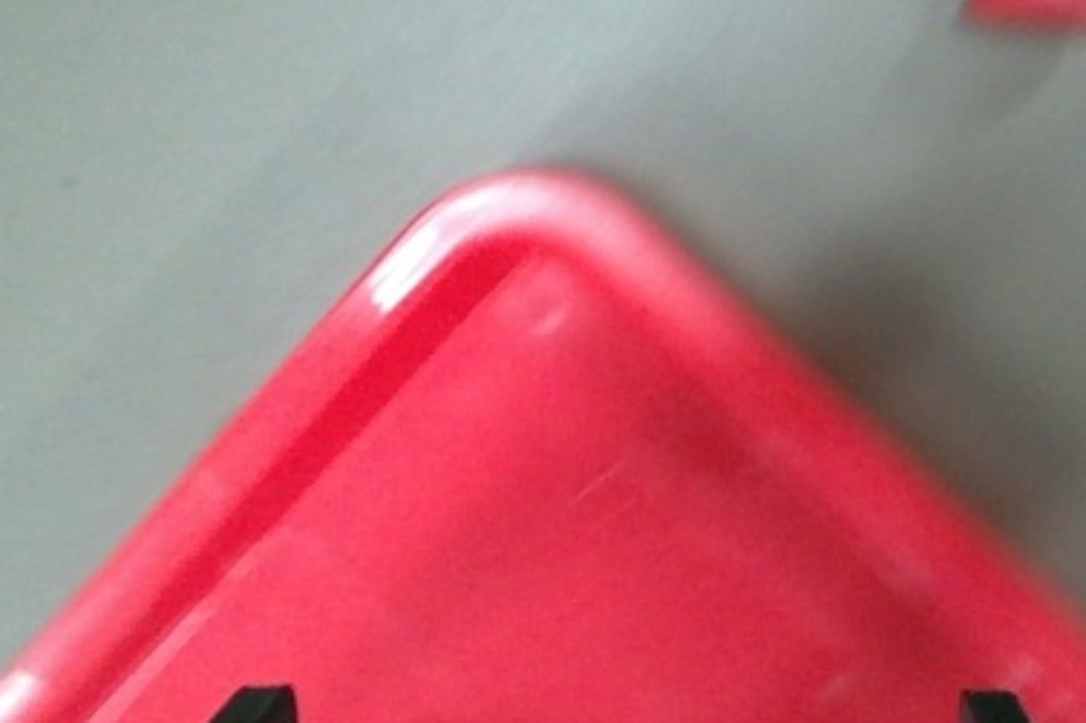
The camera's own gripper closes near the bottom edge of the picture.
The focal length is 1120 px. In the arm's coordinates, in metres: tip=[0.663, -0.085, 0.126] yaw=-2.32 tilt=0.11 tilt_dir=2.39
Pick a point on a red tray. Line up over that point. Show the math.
Red tray: pixel (574, 560)
Spot straight below the gripper: (663, 429)
Error right in the picture ≈ -0.025 m
Error up in the picture ≈ -0.036 m
Picture right, in the arm's axes = (cos(yaw), sin(yaw)) = (cos(-2.32), sin(-2.32)) = (-0.681, -0.732)
Picture up, in the arm's axes = (-sin(yaw), cos(yaw)) = (0.732, -0.681)
Move = error right * picture right + error up * picture up = -0.025 * (-0.681, -0.732) + (-0.036) * (0.732, -0.681) = (-0.009, 0.043) m
New position = tip + move = (0.663, -0.085) + (-0.009, 0.043) = (0.654, -0.042) m
Distance to move = sqrt((-0.009)^2 + 0.043^2) = 0.044 m
Already lined up (within 0.02 m)? 0.044 >= 0.02, so no
